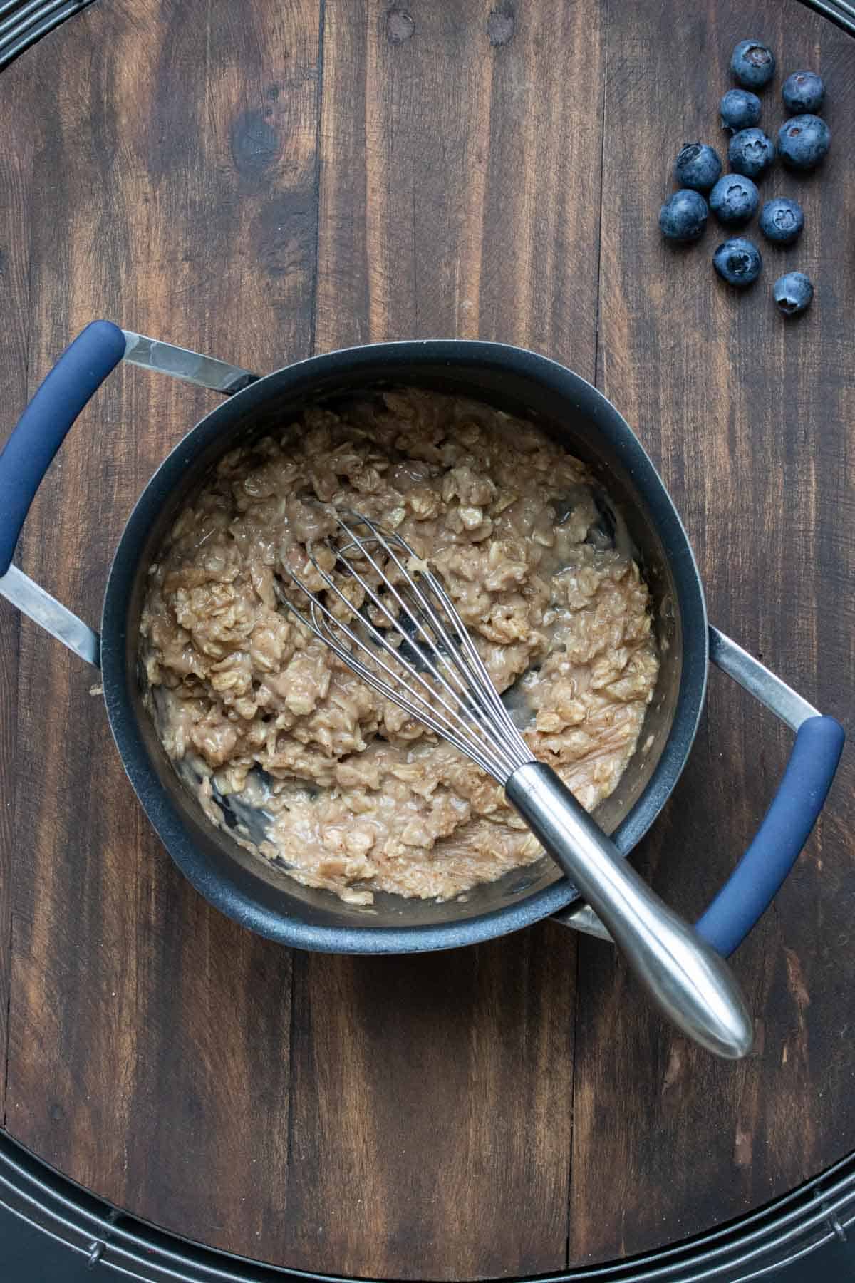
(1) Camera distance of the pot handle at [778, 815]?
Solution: 498 millimetres
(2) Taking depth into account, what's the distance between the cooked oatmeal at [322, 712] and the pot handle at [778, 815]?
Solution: 151 millimetres
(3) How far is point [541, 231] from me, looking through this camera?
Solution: 582 millimetres
